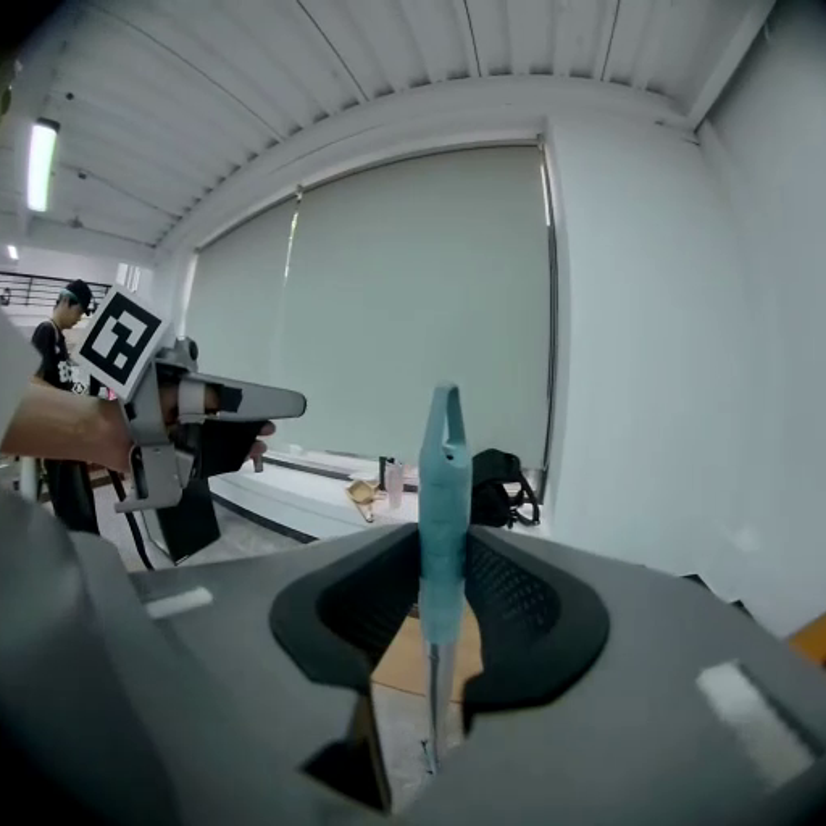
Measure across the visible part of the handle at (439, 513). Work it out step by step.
Real span: about 2.0 cm
Endpoints: (420, 513), (468, 513)
Span in the image = 468 - 420 = 48 px
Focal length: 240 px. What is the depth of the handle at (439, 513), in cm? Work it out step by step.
Distance = focal length * real span / span in the image = 240 * 2.0 / 48 = 10.0 cm
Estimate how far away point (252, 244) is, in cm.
149.0
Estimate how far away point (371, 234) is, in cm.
124.3
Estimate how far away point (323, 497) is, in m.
1.298
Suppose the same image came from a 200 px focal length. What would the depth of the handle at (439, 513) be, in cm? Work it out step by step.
Distance = focal length * real span / span in the image = 200 * 2.0 / 48 = 8.3 cm
